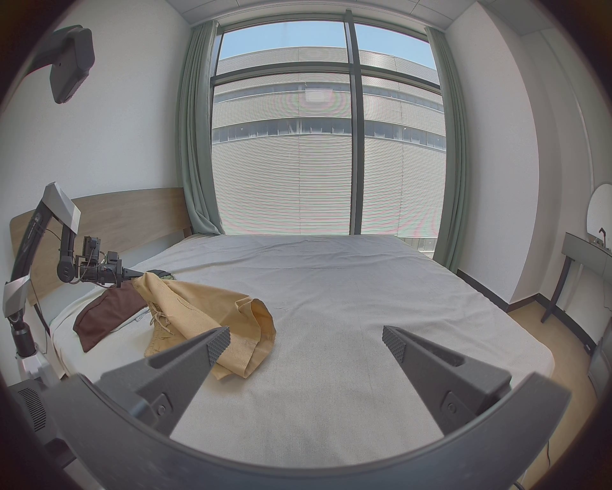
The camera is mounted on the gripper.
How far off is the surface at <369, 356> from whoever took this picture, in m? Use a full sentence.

The camera is separated from the surface at <369, 356> by 0.333 metres.

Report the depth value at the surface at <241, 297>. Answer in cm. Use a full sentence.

The z-distance from the camera to the surface at <241, 297> is 45.6 centimetres.

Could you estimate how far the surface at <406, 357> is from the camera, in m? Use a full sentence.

From where the picture was taken, the surface at <406, 357> is about 0.066 metres away.

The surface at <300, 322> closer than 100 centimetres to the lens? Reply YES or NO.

YES.

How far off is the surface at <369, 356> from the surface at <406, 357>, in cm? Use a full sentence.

The straight-line distance between the surface at <406, 357> and the surface at <369, 356> is 35.2 centimetres.

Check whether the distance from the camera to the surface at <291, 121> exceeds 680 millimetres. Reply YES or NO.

YES.

